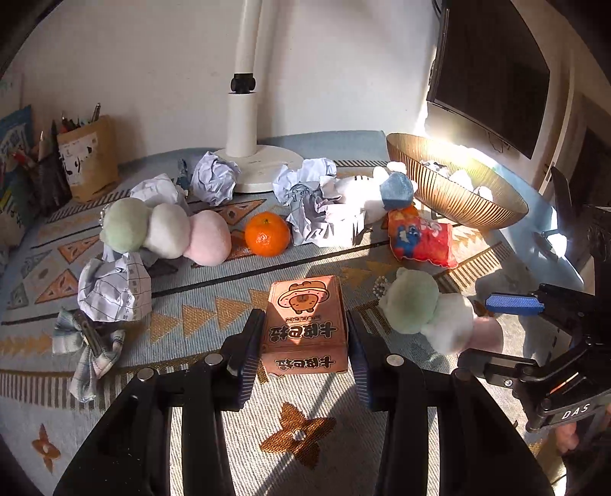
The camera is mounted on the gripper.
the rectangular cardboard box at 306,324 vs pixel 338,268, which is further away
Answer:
Pixel 338,268
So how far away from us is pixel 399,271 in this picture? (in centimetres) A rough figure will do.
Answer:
About 18 cm
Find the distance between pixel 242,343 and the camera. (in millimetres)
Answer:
About 89 mm
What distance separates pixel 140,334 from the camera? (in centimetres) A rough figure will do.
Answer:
About 13 cm
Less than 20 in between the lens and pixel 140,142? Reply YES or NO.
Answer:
YES
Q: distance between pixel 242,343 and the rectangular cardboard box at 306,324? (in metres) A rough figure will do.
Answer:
About 0.03 m
